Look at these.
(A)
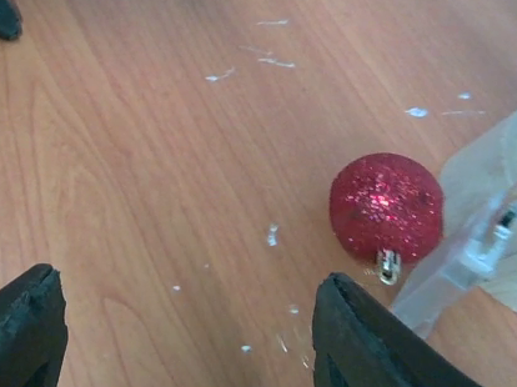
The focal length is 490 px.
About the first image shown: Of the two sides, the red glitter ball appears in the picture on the right.
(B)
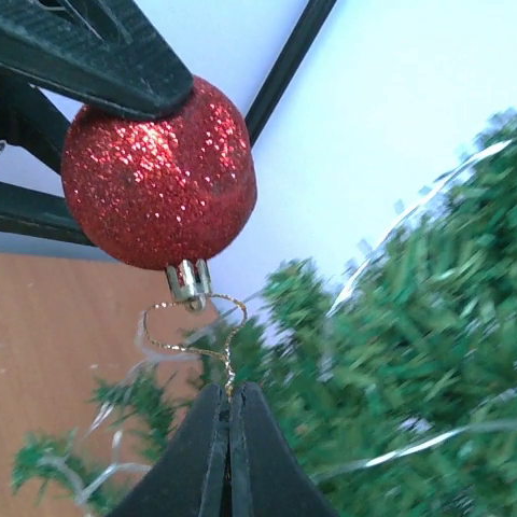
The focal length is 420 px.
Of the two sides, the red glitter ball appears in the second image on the left.
